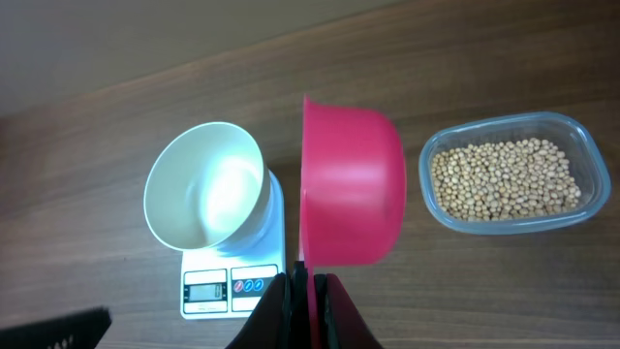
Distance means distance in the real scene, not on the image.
Between the spot at pixel column 31, row 145 and the spot at pixel column 523, row 66, the distance is 94.8 cm.
The camera is separated from the spot at pixel column 112, row 156 by 59.7 cm.
Seen from the camera, the spot at pixel column 517, row 18 lies at a depth of 45.3 cm.
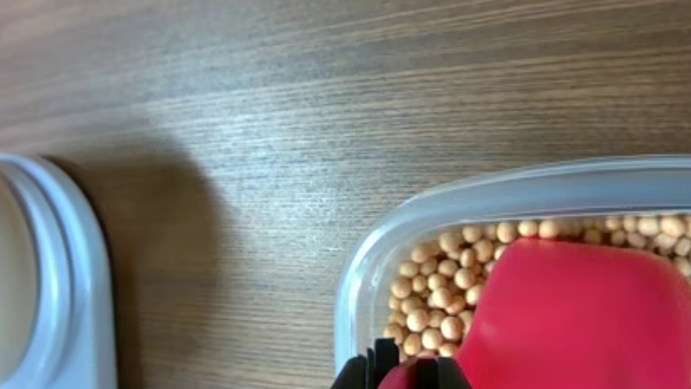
Between the spot at pixel column 79, row 181 and the spot at pixel column 225, row 103, the distance is 11.9 cm.
The camera is separated from the spot at pixel column 381, row 138 by 24.1 cm.
Seen from the camera, the spot at pixel column 225, row 103 lies at a depth of 28.5 cm.
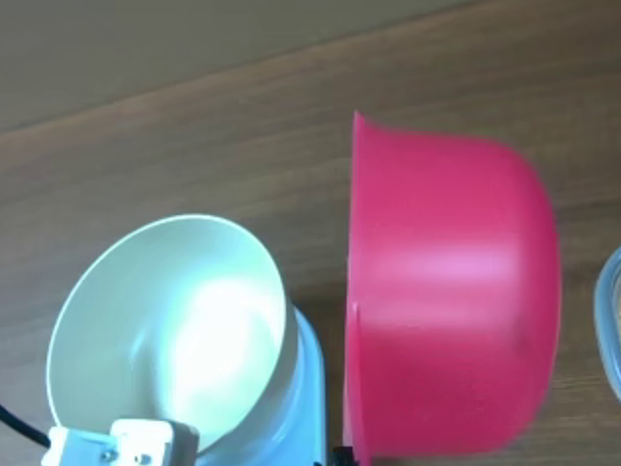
Between the spot at pixel column 326, row 271 and the spot at pixel column 343, row 149, the distance is 11.4 cm.
The camera is separated from the spot at pixel column 275, row 161 by 56.7 cm.
Seen from the camera, the spot at pixel column 151, row 372 lies at a depth of 46.0 cm.
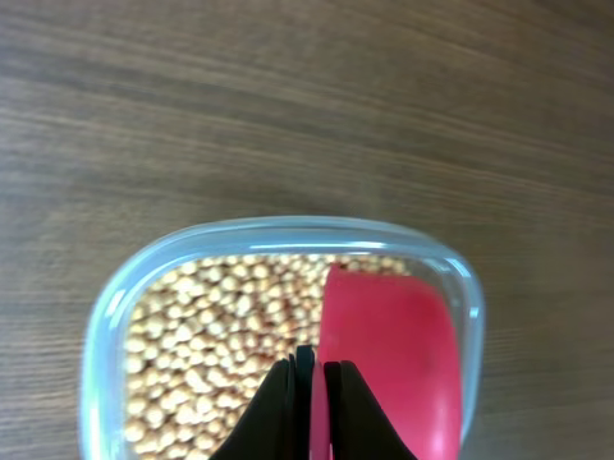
Between the spot at pixel column 504, row 129 and the spot at pixel column 5, row 129, the distance is 28.5 cm.
The camera is separated from the spot at pixel column 56, row 84 by 18.1 cm.
Seen from the camera, the spot at pixel column 5, row 129 lies at a depth of 17.6 cm.
